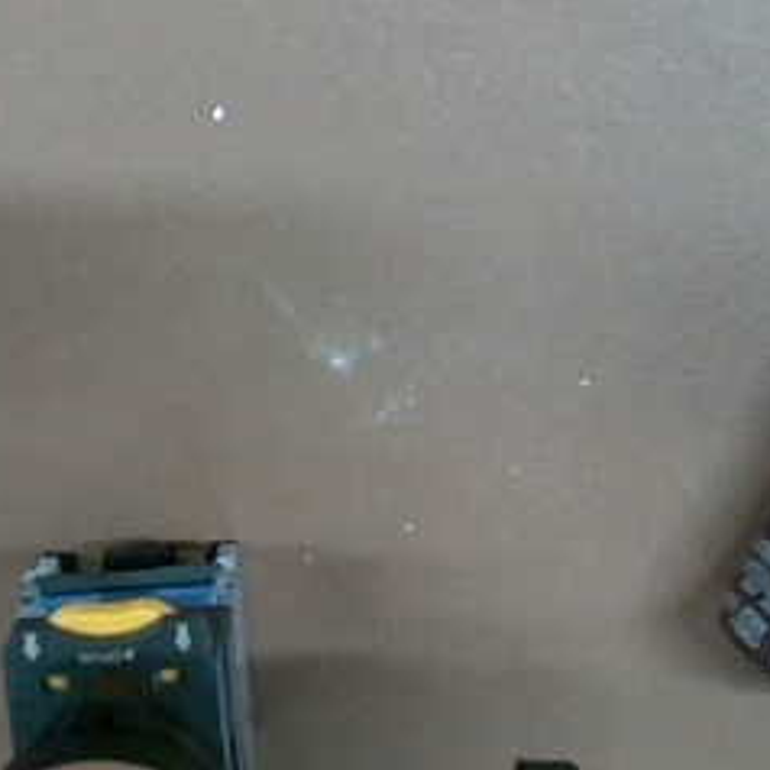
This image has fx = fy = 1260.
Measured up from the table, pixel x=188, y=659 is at 4 cm.
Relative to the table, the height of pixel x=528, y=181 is 0 cm.
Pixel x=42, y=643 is 4 cm above the table.
